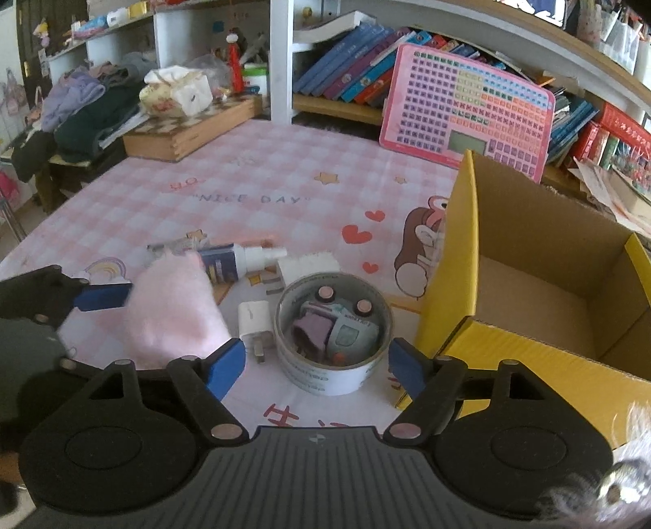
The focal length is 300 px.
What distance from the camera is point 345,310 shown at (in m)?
0.210

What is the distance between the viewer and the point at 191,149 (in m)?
0.461

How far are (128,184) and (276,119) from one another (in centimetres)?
33.0

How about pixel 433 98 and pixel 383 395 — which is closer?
pixel 383 395

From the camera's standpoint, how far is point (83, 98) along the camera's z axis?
457 mm

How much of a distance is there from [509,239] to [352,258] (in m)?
0.177

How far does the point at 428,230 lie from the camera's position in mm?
346

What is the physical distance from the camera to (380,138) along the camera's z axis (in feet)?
1.640

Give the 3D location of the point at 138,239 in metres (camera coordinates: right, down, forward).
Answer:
(-0.205, -0.037, 0.312)

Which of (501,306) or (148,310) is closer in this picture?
(148,310)

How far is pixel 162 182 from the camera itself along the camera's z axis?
1.307ft

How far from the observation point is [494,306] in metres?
0.266

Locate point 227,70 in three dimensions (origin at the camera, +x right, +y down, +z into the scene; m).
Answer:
(-0.193, -0.444, 0.547)

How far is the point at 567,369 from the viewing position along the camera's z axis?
10.6 centimetres

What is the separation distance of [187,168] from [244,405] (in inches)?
14.80

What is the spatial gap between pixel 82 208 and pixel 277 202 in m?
0.308

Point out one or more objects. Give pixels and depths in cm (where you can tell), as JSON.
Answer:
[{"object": "open yellow cardboard box", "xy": [452, 261]}, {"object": "pink checked tablecloth", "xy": [252, 179], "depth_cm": 40.5}, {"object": "small toy car", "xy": [338, 330], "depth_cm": 20.4}, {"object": "white charger plug", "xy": [254, 322], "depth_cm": 21.9}]
